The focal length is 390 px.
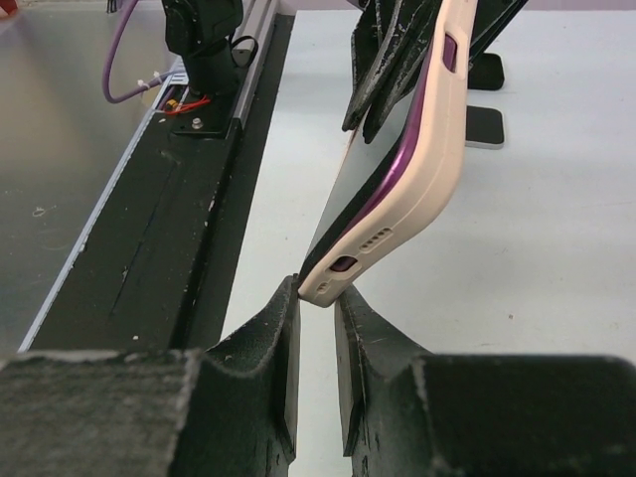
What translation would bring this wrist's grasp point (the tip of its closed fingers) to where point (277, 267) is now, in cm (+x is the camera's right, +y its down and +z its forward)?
(-4.1, 0.9, 21.9)

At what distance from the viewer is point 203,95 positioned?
1.679 feet

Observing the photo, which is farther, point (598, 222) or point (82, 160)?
point (82, 160)

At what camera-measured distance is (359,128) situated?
178 millimetres

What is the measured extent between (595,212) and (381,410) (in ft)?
1.453

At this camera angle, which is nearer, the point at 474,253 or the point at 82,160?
the point at 474,253

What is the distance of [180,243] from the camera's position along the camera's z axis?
38.4 cm

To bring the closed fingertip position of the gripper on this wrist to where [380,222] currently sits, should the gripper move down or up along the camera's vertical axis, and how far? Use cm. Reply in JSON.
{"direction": "up", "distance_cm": 2.1}

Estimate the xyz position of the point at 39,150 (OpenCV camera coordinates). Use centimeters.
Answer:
(-35.4, -11.3, 48.0)

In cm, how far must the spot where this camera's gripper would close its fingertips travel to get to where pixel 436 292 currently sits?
22.5

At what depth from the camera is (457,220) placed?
39.5 centimetres

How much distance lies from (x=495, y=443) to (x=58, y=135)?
0.606 meters

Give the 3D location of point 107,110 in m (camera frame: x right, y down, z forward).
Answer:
(-0.293, -0.177, 0.526)

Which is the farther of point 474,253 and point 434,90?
point 474,253

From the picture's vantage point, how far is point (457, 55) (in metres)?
0.097

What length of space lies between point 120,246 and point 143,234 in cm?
2.5

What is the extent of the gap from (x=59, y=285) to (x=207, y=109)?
273 mm

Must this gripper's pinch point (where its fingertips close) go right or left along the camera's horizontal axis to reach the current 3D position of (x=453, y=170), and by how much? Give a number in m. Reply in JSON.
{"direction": "right", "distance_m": 0.030}

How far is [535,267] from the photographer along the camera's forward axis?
0.359 meters

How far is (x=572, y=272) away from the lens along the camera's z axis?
35.5cm

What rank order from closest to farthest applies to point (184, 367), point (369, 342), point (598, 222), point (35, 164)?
point (184, 367), point (369, 342), point (598, 222), point (35, 164)

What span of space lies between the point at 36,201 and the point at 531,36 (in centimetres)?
73.2

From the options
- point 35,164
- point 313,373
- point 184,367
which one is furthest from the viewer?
point 35,164

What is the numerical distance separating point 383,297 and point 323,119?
10.31 inches

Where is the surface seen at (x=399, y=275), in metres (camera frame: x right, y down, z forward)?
(0.071, 0.032, 0.359)

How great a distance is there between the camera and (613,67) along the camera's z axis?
0.553 m

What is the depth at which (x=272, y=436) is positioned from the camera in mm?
64
